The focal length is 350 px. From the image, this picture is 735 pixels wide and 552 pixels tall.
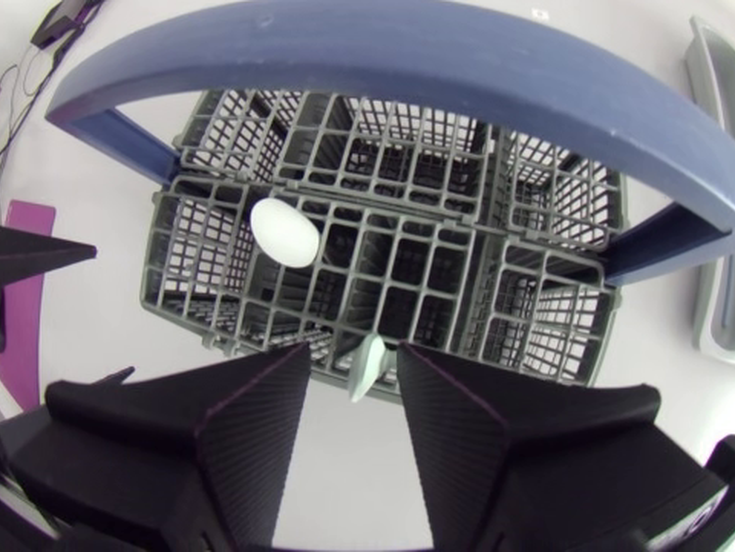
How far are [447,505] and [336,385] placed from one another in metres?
0.081

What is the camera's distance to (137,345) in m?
0.291

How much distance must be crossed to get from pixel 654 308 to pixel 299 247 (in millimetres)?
281

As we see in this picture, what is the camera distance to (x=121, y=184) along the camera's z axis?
31.4cm

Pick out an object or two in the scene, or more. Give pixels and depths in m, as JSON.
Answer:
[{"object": "pale handle", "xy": [371, 368], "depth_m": 0.116}]

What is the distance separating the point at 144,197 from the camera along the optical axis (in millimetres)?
305

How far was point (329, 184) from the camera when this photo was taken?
0.476 ft

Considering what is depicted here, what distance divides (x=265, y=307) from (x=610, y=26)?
0.431 metres

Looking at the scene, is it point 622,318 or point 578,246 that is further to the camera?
point 622,318

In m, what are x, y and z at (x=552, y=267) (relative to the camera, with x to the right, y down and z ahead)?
(0.076, -0.003, 0.129)

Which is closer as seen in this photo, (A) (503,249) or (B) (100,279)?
(A) (503,249)

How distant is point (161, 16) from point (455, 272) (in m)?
0.559

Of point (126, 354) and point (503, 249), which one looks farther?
point (126, 354)

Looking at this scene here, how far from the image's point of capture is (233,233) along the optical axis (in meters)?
0.147

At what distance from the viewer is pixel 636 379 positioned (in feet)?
0.700

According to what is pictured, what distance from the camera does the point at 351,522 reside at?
0.242 metres

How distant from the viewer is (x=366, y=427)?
9.77 inches

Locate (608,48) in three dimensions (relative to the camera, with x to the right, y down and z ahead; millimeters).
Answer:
(252, -229, 235)
